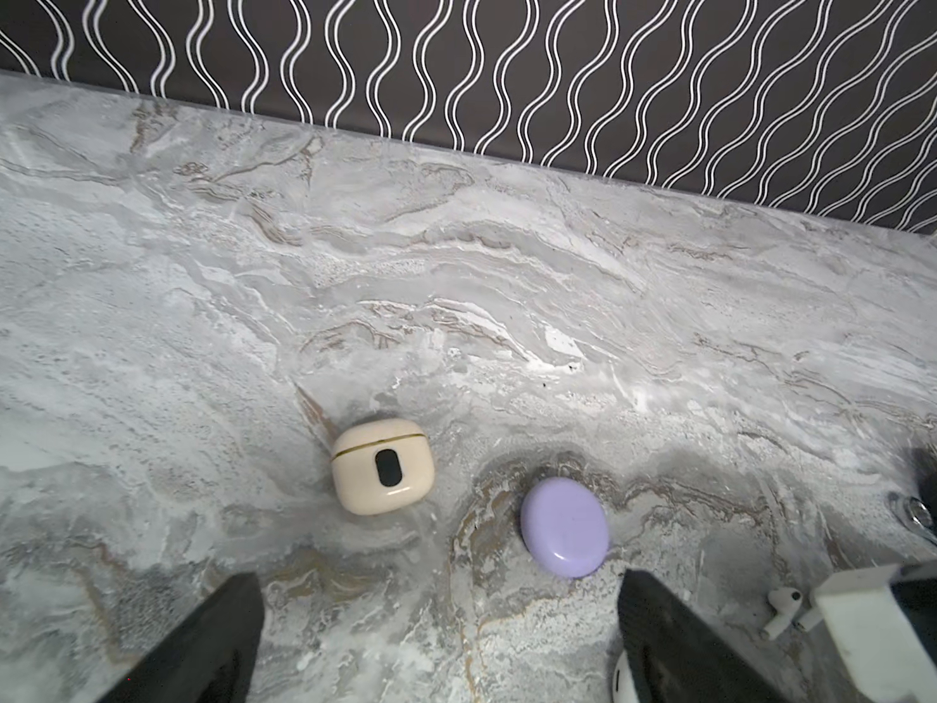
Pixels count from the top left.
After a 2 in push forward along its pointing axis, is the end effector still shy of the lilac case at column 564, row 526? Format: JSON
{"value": true}
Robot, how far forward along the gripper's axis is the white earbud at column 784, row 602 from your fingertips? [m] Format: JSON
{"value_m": 0.095}
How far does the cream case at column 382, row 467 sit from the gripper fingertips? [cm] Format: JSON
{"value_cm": 13.2}
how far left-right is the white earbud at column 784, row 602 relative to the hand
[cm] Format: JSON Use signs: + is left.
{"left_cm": -19.8}
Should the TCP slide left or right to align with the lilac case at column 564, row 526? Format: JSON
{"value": "right"}
